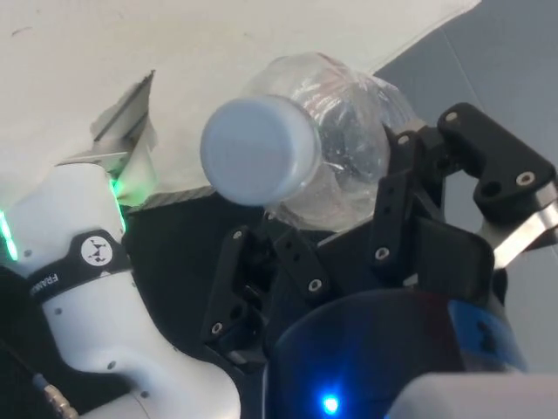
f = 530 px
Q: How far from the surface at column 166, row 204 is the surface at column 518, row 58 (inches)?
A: Estimated: 34.7 in.
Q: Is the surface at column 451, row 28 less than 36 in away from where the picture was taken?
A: nope
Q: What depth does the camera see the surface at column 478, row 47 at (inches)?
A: Approximately 51.7 in.
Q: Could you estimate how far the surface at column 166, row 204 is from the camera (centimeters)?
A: 111.7 cm or so.
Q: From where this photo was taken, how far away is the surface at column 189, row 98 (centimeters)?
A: Close to 64.7 cm.
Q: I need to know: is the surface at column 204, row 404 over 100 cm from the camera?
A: nope
